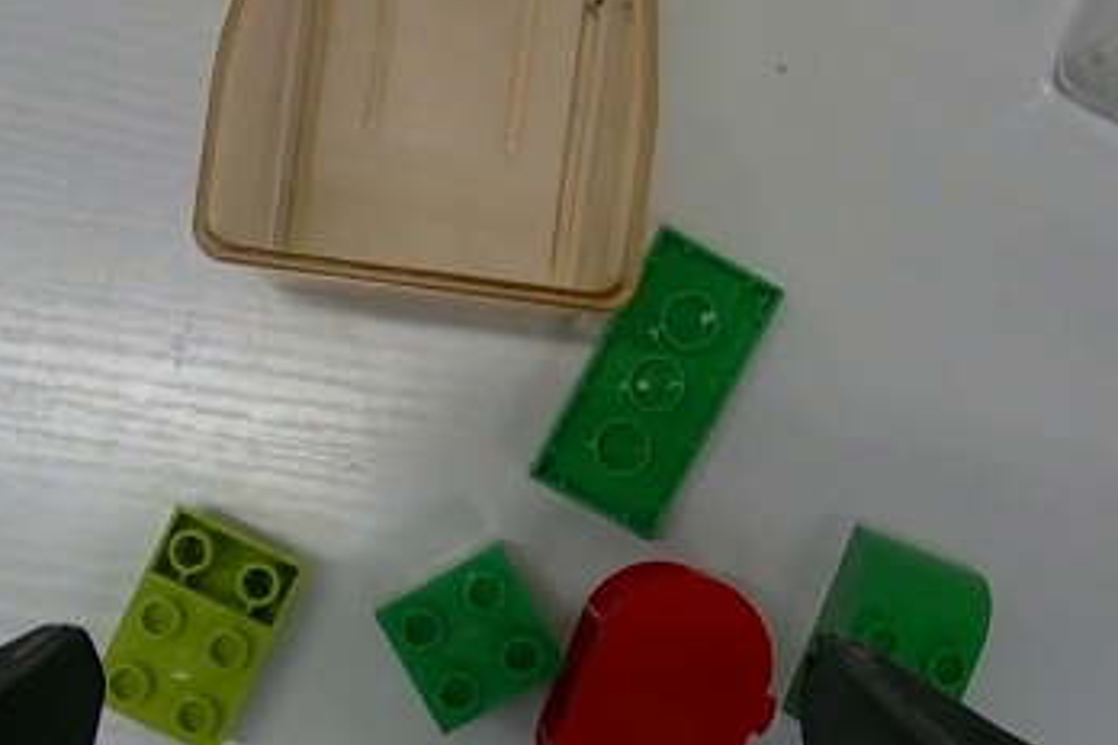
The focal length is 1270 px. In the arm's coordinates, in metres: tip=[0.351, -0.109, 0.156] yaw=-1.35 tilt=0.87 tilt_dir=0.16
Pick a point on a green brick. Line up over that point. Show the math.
Green brick: at (660, 377)
Where the gripper would land: (416, 595)
Offset right in the picture ≈ 0.055 m
Offset up in the picture ≈ 0.049 m
Picture right, in the arm's axes = (cos(yaw), sin(yaw)) = (cos(-1.35), sin(-1.35)) = (0.219, -0.976)
Picture up, in the arm's axes = (-sin(yaw), cos(yaw)) = (0.976, 0.219)
Move = offset right × picture right + offset up × picture up = 0.055 × (0.219, -0.976) + 0.049 × (0.976, 0.219) = (0.060, -0.043) m
Target = tip + move = (0.351, -0.109) + (0.060, -0.043) = (0.411, -0.152) m
Length of the move = √(0.060² + (-0.043)²) = 0.074 m
Lined up to begin with (within 0.02 m)? 0.074 ≥ 0.02, so no
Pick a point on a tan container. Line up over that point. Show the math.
Tan container: at (432, 110)
Where the gripper would land: (416, 595)
Offset right in the picture ≈ 0.003 m
Offset up in the picture ≈ 0.110 m
Picture right, in the arm's axes = (cos(yaw), sin(yaw)) = (cos(-1.35), sin(-1.35)) = (0.219, -0.976)
Picture up, in the arm's axes = (-sin(yaw), cos(yaw)) = (0.976, 0.219)
Move = offset right × picture right + offset up × picture up = 0.003 × (0.219, -0.976) + 0.110 × (0.976, 0.219) = (0.108, 0.021) m
Target = tip + move = (0.351, -0.109) + (0.108, 0.021) = (0.459, -0.088) m
Length of the move = √(0.108² + 0.021²) = 0.110 m
Lined up to begin with (within 0.02 m)? 0.110 ≥ 0.02, so no
